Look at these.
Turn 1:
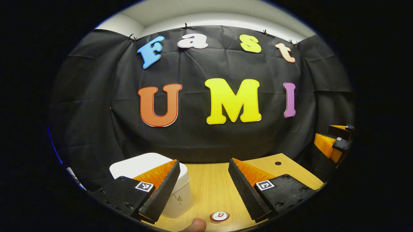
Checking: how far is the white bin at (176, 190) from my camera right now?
18.4 cm
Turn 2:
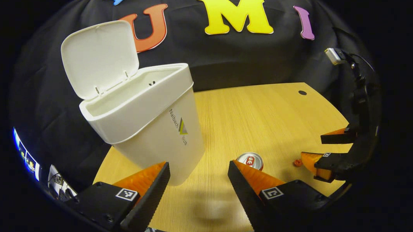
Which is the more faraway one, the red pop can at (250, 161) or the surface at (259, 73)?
The surface at (259, 73)
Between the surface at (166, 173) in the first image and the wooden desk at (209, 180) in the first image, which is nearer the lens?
The surface at (166, 173) in the first image
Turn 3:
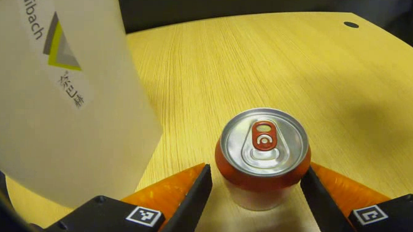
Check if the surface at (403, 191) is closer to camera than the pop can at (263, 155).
No
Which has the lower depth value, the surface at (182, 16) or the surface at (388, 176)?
The surface at (388, 176)
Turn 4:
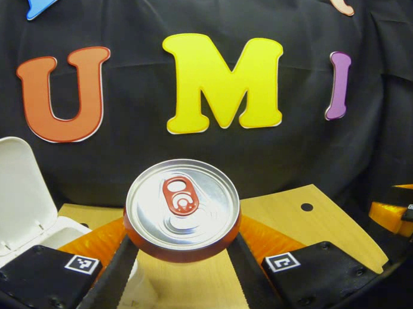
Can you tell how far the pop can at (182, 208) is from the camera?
10.3 cm
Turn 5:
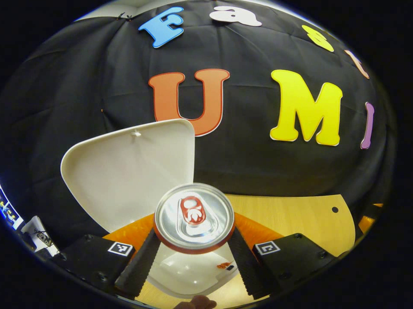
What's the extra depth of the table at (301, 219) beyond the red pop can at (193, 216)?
32.9 cm
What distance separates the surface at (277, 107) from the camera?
40.3 cm
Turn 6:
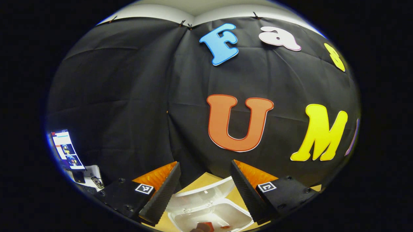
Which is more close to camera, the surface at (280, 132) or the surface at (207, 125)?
The surface at (280, 132)
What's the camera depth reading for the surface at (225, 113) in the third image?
26.7 cm
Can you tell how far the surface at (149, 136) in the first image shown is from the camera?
57.1 cm
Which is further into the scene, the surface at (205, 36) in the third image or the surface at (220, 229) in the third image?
The surface at (205, 36) in the third image
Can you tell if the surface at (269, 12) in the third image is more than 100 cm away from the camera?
No
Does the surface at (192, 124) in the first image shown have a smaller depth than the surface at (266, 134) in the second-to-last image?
No
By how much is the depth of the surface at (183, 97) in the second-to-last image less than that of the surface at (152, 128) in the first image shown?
12.7 cm
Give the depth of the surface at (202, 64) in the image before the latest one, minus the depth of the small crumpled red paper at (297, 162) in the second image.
12.6 cm
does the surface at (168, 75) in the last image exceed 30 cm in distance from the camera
Yes
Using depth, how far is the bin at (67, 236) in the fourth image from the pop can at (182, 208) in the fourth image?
26.5 cm
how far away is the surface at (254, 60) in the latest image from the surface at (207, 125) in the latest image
42.4 cm
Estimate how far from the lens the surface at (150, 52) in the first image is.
56.0 cm
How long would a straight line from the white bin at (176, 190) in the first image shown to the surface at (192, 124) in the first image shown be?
42.6 cm
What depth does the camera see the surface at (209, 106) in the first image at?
58.1 cm
